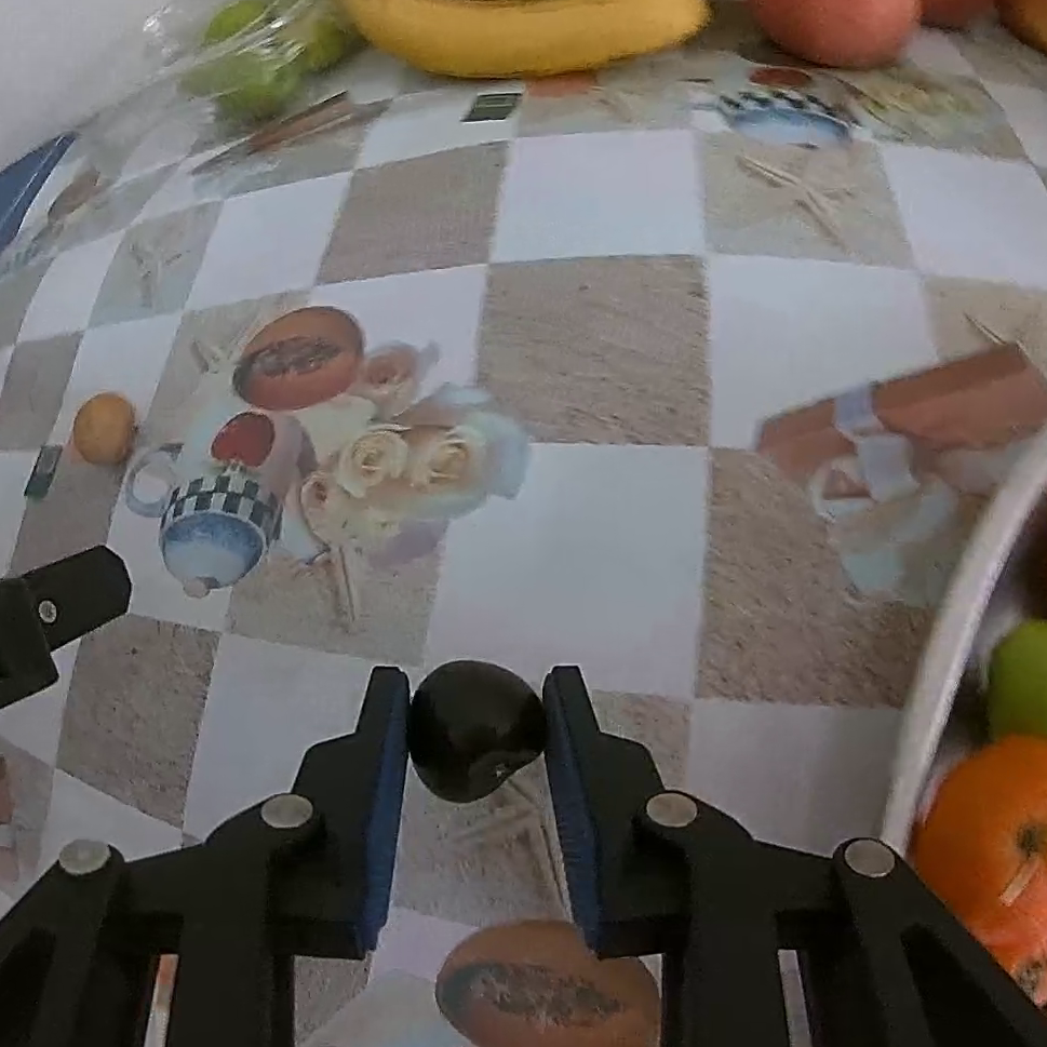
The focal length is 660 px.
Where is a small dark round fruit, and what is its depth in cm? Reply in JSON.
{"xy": [472, 725], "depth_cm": 11.5}
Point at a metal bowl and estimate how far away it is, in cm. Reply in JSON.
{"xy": [987, 537], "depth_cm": 10.0}
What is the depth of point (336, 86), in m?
0.29
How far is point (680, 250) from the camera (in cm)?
18.0
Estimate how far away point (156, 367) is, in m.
0.24
